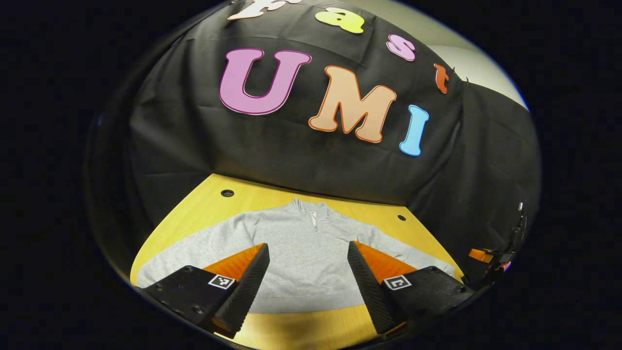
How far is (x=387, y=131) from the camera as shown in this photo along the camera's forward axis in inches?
22.13

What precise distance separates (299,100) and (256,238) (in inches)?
20.16

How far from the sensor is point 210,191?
49.8cm

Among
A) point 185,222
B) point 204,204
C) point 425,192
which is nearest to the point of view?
point 185,222

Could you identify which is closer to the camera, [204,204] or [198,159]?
[204,204]

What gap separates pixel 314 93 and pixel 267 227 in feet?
1.698

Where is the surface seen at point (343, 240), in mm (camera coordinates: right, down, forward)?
(101, 223, 455)

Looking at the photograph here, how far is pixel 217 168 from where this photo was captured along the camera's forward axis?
59.6cm

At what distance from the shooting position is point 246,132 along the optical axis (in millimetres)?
523

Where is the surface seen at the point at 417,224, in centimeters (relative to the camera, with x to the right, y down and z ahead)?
(53.5, 26.3, 62.1)

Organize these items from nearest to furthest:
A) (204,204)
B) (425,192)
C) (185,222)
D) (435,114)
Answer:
(185,222), (204,204), (435,114), (425,192)

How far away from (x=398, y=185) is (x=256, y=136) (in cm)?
69.8

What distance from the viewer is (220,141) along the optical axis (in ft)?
1.735

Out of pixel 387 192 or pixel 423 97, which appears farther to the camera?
pixel 387 192

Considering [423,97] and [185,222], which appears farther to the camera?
[423,97]

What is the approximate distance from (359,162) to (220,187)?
578 millimetres

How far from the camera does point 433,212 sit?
69.6 cm

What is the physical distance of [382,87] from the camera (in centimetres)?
45.6

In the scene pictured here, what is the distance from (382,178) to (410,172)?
167 mm

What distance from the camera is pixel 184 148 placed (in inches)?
18.94

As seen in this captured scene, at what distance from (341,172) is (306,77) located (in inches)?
17.66

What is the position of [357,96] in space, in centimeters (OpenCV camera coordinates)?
(16.7, -34.0, 47.6)

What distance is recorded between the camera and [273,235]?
407 millimetres
